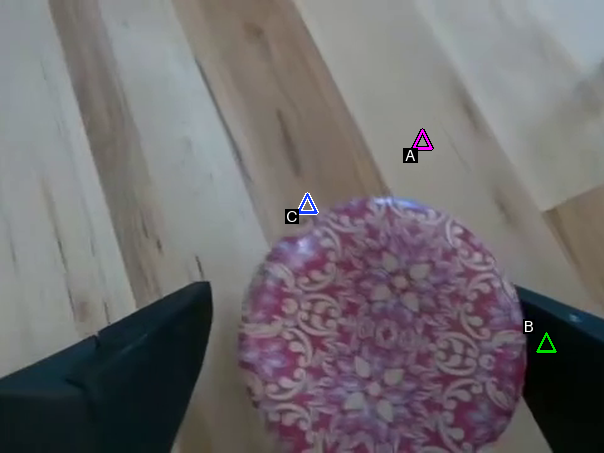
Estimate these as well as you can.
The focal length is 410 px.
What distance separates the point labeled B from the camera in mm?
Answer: 81 millimeters
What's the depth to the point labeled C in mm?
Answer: 133 millimeters
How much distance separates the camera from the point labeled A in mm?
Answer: 139 millimeters
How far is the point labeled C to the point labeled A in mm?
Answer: 46 millimeters
